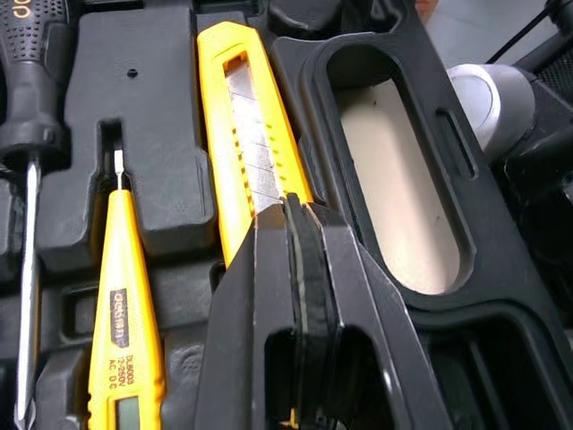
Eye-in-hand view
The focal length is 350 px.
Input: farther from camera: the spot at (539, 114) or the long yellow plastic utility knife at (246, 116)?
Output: The spot at (539, 114).
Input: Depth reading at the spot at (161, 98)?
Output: 11.7 centimetres.
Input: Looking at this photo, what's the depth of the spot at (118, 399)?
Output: 8.0 centimetres.
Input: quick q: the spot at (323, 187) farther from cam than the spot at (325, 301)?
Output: Yes.
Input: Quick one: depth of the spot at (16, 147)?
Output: 10.5 centimetres.
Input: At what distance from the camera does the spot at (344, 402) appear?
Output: 6.3 centimetres.
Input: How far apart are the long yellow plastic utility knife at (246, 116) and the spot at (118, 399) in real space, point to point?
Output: 8.6 centimetres.
